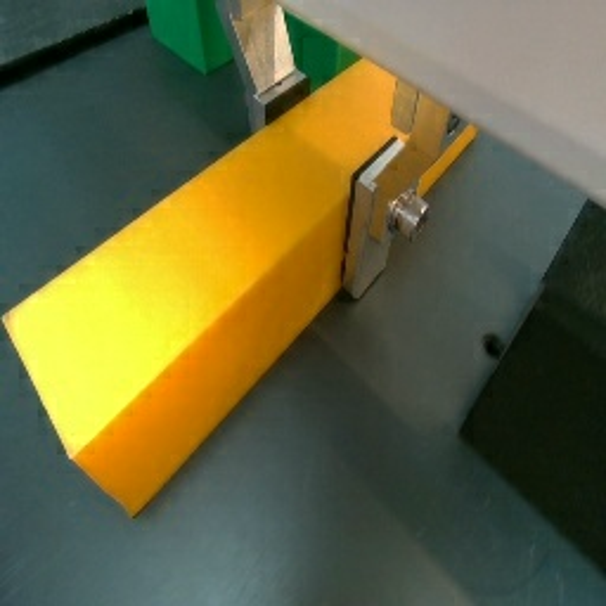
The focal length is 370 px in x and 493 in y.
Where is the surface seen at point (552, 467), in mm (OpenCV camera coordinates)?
(64, 31, 92)

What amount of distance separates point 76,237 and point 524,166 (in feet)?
0.68

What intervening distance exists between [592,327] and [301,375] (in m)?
0.08

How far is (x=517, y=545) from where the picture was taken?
0.325 ft

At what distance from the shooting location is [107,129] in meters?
0.20

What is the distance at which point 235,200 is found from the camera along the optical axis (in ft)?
0.35

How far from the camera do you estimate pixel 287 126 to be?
0.411 ft

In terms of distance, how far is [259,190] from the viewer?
0.11 meters

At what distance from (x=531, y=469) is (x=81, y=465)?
10.9 centimetres

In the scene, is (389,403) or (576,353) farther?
(389,403)

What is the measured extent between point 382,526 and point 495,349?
0.06 m

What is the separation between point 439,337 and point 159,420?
9.5 cm

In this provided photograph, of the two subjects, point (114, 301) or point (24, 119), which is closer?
point (114, 301)

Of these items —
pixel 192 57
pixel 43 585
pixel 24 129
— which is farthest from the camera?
pixel 192 57

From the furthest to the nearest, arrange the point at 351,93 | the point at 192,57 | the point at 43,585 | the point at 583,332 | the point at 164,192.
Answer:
the point at 192,57, the point at 164,192, the point at 351,93, the point at 43,585, the point at 583,332

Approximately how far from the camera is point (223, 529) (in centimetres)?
10.1

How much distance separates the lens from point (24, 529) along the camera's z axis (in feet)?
0.33

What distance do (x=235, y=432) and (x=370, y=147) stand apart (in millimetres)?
81

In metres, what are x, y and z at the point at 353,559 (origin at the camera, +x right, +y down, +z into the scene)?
(0.015, 0.051, 0.098)

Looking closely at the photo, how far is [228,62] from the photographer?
23.0 centimetres

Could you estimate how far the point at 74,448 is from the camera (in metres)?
0.07

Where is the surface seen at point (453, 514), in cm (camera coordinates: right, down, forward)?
(4.4, 4.4, 10.3)

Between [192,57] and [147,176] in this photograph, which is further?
[192,57]
